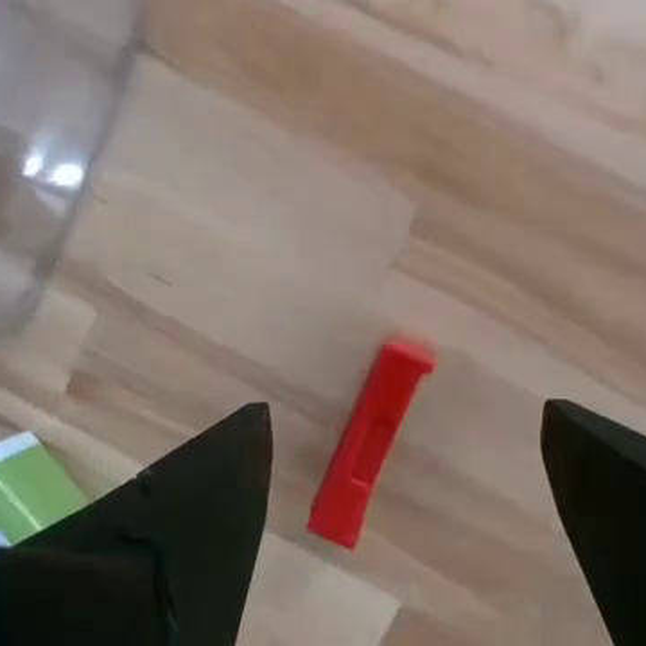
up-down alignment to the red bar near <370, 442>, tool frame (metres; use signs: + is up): -0.034
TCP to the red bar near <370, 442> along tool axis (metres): 0.047
